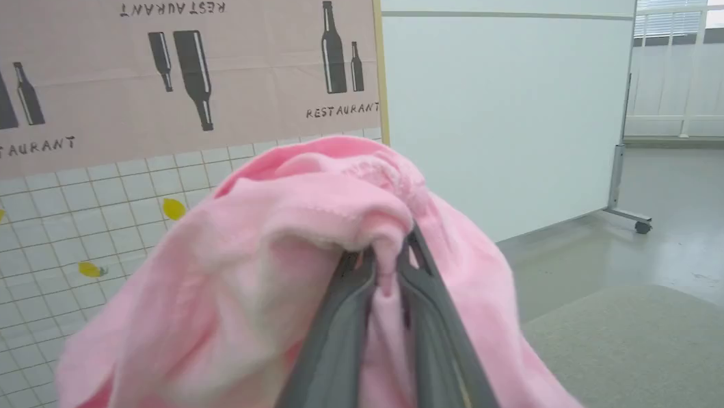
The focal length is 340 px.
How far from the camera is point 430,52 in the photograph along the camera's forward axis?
957 millimetres

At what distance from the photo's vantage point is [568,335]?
18.01 inches

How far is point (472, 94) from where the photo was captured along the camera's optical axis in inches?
41.25

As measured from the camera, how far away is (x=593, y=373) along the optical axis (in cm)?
38.5

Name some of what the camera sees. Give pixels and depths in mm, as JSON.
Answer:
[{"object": "bottle-print poster", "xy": [141, 71], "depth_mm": 589}]

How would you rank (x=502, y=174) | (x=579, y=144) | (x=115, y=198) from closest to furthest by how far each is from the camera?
1. (x=115, y=198)
2. (x=502, y=174)
3. (x=579, y=144)

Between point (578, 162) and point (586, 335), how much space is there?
3.594 feet

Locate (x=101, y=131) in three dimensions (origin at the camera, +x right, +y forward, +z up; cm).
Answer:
(-46.4, 59.0, 12.9)

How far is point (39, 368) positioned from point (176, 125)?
576 millimetres

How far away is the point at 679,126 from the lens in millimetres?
2721

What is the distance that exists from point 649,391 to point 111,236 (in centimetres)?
87.2

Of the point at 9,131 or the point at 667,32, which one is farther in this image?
the point at 667,32

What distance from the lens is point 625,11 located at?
1190mm

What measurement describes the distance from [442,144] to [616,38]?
848mm

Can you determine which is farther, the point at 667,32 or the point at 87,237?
the point at 667,32

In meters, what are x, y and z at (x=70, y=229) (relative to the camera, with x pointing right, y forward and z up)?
(-0.541, 0.614, -0.048)

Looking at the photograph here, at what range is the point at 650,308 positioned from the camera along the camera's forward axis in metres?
0.488

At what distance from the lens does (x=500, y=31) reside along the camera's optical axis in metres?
1.019
